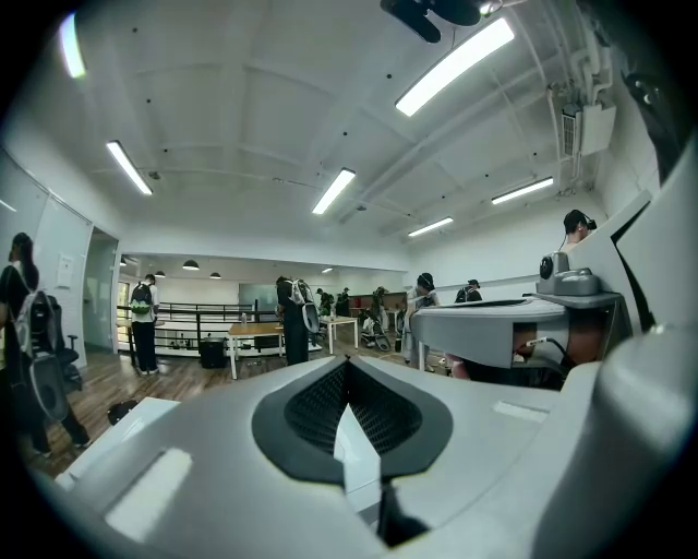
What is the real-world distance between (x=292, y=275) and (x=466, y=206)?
5459mm

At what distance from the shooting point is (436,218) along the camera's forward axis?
405.3 cm

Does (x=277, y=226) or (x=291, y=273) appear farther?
(x=291, y=273)

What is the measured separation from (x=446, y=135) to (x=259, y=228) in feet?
12.74

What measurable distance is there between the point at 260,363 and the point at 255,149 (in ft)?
12.34

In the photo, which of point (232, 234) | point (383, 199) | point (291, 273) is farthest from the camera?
point (291, 273)

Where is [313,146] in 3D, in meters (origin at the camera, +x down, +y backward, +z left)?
(-2.086, -2.233, 0.545)

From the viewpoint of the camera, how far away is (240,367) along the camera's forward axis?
2357 mm

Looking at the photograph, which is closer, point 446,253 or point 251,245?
point 251,245

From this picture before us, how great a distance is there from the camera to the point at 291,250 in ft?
12.03

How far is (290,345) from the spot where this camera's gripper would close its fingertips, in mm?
2361

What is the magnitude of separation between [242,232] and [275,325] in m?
2.11

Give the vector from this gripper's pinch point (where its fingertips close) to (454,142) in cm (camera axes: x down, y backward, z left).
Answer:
(-196.0, -160.4, -151.8)

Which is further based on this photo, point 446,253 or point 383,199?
point 446,253

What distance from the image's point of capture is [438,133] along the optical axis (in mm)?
1728

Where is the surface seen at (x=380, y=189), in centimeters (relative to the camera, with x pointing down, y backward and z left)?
(-172.5, -303.0, -65.3)

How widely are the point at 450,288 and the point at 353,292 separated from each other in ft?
10.40

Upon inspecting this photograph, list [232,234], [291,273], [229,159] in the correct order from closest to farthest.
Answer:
1. [229,159]
2. [232,234]
3. [291,273]

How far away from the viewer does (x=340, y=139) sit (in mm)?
2113

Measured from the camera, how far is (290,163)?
2.52m

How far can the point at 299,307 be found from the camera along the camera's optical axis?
218.5 centimetres

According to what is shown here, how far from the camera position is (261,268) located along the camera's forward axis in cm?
501.5

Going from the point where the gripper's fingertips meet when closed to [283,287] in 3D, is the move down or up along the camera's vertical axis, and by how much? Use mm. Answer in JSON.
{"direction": "down", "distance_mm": 112}

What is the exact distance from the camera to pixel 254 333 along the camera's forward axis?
2.24 m

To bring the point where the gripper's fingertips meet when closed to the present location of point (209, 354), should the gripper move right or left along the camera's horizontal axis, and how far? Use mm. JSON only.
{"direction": "left", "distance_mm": 2349}

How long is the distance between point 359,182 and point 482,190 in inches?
105.32

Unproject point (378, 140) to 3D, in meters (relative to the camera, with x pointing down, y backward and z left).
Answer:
(-2.095, -2.096, -0.489)
